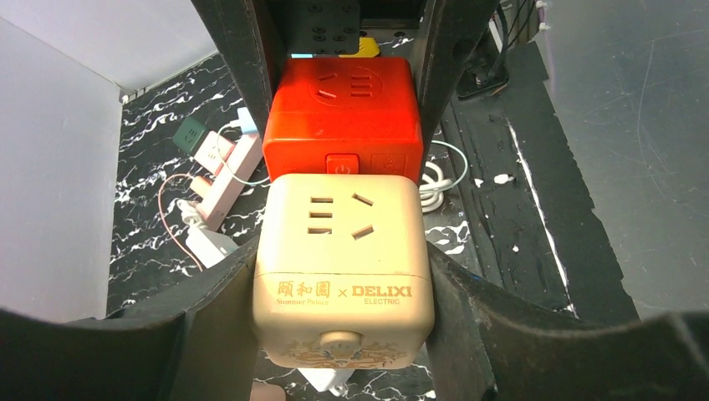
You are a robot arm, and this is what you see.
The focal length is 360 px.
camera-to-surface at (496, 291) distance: 9.1 centimetres.
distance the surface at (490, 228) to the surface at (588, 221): 10.6 centimetres.
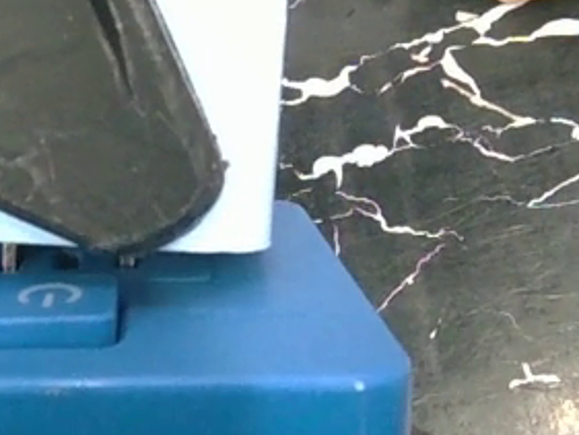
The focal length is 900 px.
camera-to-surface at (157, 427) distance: 7.0 centimetres.
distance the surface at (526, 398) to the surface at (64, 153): 28.8 centimetres.
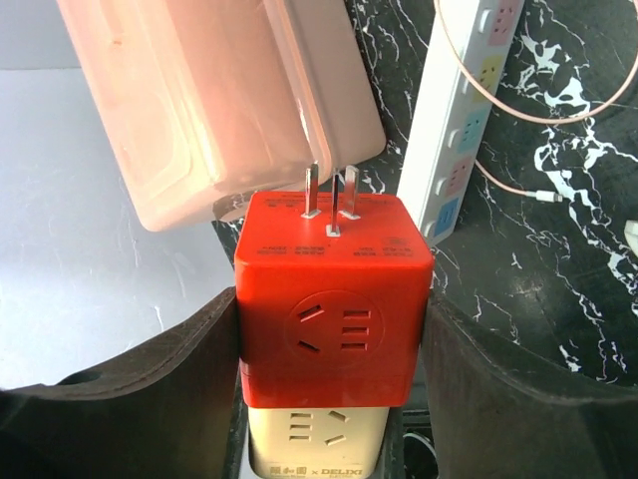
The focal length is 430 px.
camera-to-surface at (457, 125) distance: 33.0 centimetres.
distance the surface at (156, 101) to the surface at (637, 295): 41.7 centimetres.
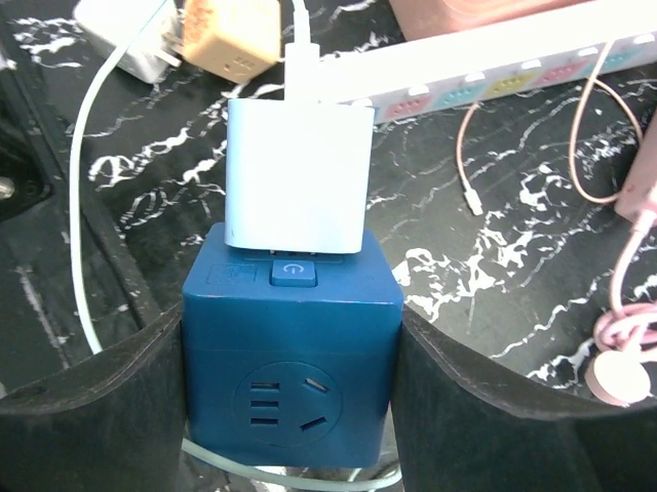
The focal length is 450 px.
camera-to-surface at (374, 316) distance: 11.6 centimetres.
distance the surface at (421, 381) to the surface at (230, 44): 29.9 centimetres.
